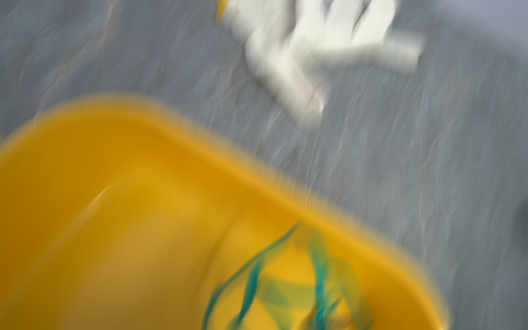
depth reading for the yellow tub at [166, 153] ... 20.5 cm
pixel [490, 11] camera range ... 34.3 cm
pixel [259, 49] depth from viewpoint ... 27.9 cm
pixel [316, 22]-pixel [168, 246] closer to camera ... Pixel [168, 246]
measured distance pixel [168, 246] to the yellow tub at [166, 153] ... 5.8 cm
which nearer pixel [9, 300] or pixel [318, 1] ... Pixel [9, 300]
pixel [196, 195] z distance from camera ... 22.4 cm
